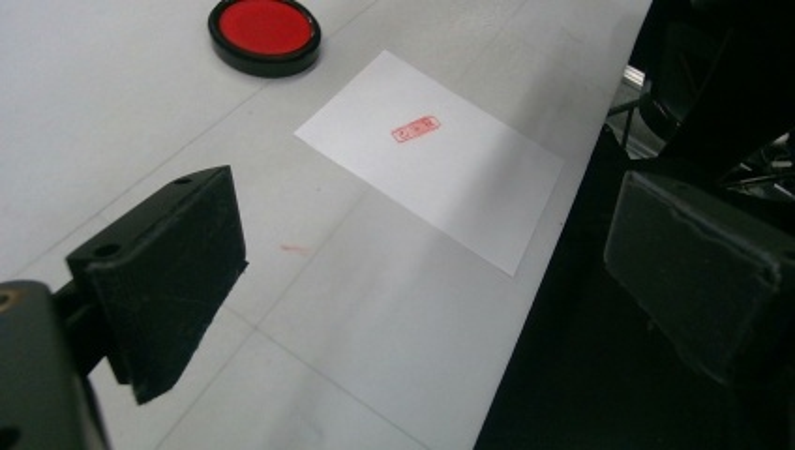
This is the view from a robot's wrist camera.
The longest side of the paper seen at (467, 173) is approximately 5.8 inches.
